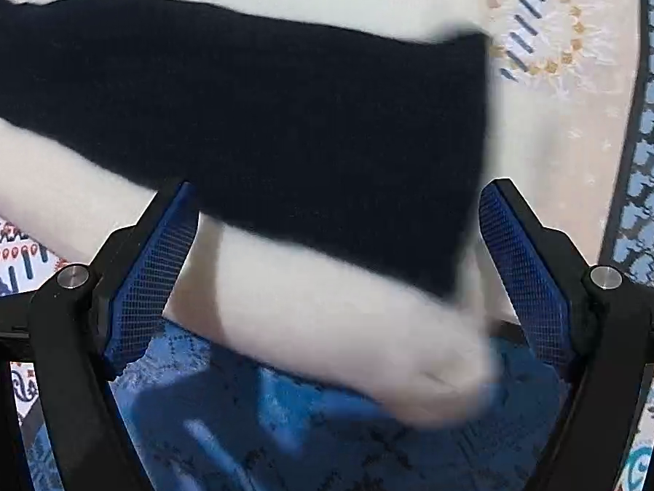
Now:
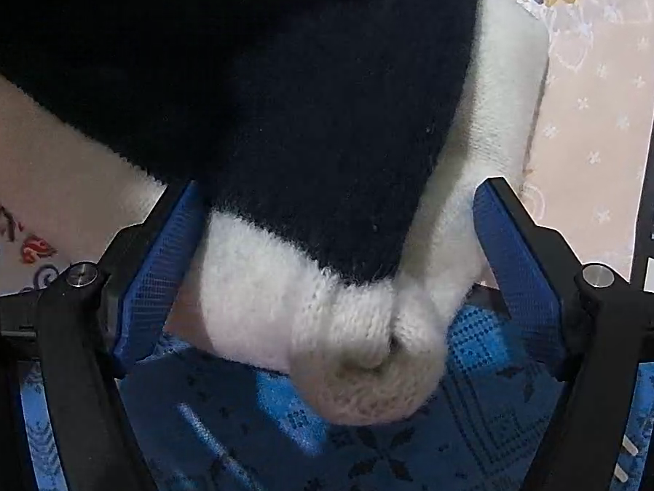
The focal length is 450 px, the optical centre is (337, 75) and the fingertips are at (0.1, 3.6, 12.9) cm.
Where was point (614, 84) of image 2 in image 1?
[583, 145]
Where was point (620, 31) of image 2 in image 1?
[593, 99]
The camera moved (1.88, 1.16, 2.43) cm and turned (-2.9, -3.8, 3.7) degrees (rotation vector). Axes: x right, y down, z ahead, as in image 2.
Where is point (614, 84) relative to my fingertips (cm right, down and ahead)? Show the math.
In image 1: (583, 145)
Lens distortion: too large to triangulate
Depth ≈ 15.3 cm
Right of the camera ≈ 10.9 cm
Down from the camera ≈ 0.3 cm
From the fingertips = (right, down, depth) - fingertips = (10.9, 0.3, 15.3) - (0.1, 3.6, 12.9) = (10.8, -3.3, 2.4) cm
Between the fingers? no
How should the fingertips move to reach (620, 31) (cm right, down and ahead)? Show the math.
In image 1: (593, 99)
Lens distortion: too large to triangulate
Depth ≈ 15.8 cm
Right of the camera ≈ 11.6 cm
Down from the camera ≈ -1.8 cm
From the fingertips = (right, down, depth) - fingertips = (11.6, -1.8, 15.8) - (0.1, 3.6, 12.9) = (11.5, -5.4, 2.9) cm
Between the fingers? no
